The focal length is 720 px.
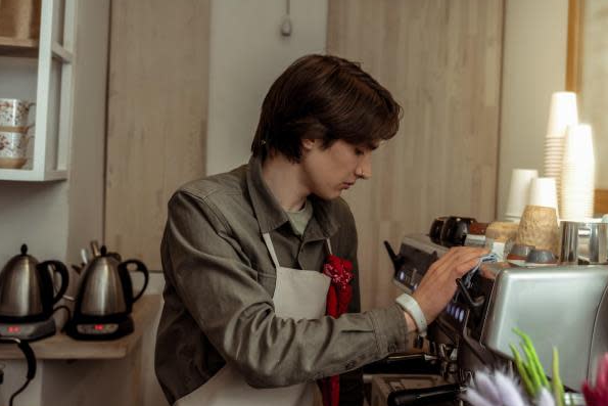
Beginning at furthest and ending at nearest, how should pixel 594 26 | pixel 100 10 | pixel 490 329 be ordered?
pixel 100 10
pixel 594 26
pixel 490 329

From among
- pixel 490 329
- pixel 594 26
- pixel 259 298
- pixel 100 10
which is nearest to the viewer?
pixel 490 329

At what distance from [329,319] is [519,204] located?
0.67 m

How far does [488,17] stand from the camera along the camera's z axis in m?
2.82

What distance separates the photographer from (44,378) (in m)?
2.07

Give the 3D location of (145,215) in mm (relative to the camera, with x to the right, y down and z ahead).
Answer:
(-594, 48, 2767)

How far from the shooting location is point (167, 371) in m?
1.48

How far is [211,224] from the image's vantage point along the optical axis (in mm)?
1361

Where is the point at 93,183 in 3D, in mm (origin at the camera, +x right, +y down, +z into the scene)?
(-740, -66, 2611)

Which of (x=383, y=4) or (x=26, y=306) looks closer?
(x=26, y=306)

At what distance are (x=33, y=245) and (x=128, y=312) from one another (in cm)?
34

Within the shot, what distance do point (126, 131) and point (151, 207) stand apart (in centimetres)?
30

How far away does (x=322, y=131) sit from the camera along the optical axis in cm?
144

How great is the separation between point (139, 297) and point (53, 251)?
0.38 metres

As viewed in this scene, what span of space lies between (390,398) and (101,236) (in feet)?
5.42

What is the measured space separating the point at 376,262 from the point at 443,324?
1398mm

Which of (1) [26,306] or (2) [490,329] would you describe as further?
(1) [26,306]

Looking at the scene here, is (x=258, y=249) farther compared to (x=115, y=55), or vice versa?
(x=115, y=55)

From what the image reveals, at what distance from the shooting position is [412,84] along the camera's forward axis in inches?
110

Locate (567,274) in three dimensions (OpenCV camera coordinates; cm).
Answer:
(37, 10, 99)

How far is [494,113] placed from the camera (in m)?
2.82

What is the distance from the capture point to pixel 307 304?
1.48m

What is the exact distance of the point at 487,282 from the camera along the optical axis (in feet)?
3.52
